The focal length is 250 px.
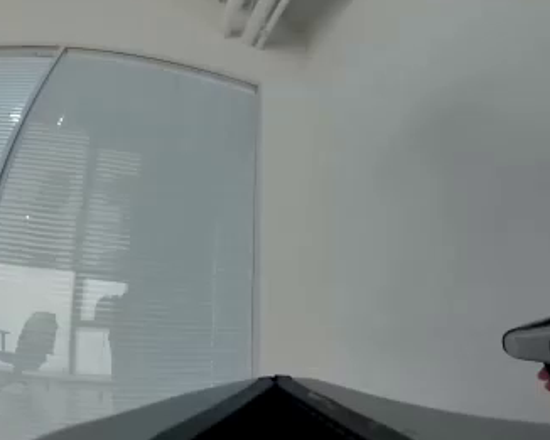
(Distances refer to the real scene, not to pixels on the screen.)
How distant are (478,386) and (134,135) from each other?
4.633 ft

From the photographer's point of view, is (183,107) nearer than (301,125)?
Yes

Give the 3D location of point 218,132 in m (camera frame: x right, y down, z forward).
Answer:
(-0.256, -0.407, 1.143)

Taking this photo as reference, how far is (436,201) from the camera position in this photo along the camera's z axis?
2.286 feet

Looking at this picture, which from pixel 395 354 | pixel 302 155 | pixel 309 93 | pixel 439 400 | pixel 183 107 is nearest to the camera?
pixel 439 400

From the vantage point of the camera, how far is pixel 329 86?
1318 mm

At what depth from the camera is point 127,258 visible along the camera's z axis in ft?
2.637

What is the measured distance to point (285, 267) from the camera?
104.9 centimetres

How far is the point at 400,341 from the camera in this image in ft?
2.219

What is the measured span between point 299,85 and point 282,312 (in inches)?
51.90

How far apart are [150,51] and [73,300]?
4.053ft

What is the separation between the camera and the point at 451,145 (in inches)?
26.74

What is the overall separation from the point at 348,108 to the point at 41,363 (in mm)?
1579

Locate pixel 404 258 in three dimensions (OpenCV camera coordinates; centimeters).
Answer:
(40.9, 11.5, 75.1)

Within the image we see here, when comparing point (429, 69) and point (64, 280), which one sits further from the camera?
point (429, 69)

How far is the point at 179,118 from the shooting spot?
107.8 centimetres

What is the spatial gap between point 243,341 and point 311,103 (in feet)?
4.332

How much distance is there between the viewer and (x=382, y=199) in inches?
34.85

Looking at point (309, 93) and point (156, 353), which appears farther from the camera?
point (309, 93)

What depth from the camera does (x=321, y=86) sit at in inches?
54.76

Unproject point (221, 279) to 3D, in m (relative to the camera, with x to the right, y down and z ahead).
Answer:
(-0.202, 0.222, 0.930)

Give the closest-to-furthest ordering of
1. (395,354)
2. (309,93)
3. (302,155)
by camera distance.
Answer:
(395,354) < (302,155) < (309,93)

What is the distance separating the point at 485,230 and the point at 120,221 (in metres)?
1.127
